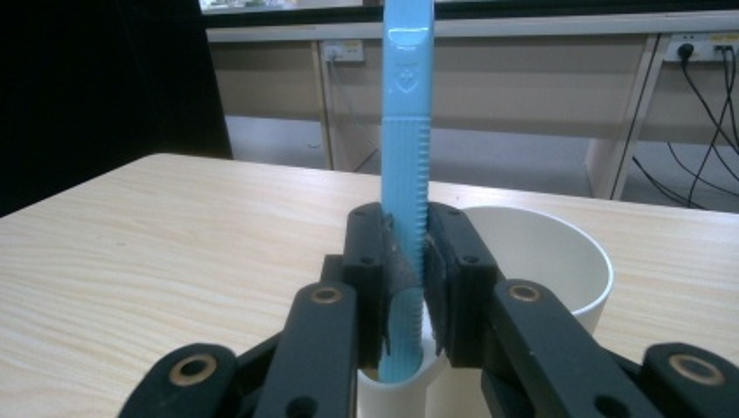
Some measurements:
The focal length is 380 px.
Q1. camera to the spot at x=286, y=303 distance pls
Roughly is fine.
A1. About 11 inches from the camera.

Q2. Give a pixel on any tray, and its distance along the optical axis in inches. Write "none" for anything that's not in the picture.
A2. none

